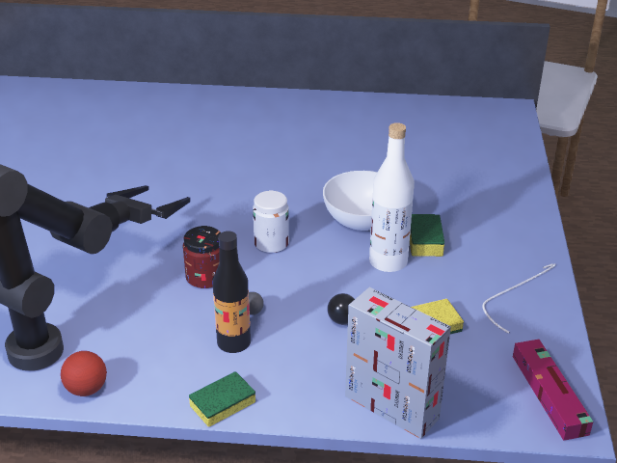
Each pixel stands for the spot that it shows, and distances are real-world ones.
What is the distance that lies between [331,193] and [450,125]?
1.558ft

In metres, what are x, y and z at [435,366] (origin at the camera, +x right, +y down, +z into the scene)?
(0.190, 0.202, 1.383)

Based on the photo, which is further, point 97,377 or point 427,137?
point 427,137

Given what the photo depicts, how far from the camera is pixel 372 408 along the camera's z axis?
1.497 meters

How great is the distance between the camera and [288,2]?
448.3 cm

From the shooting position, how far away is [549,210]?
197.2 centimetres

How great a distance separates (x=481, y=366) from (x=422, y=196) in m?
0.528

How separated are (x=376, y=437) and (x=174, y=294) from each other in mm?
503

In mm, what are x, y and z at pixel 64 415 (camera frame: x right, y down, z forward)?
(-396, 298, 1495)

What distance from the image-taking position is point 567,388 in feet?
4.925

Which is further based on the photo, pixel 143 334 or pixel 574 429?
pixel 143 334

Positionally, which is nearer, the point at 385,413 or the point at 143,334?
the point at 385,413

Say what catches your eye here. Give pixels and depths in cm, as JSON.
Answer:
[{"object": "sponge", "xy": [426, 235], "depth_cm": 183.7}]

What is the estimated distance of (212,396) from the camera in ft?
4.897

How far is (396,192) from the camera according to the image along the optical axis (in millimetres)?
1691

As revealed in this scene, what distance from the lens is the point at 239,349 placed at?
1612mm

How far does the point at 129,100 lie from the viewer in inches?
93.25

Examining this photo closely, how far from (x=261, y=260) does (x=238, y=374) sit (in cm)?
34.5
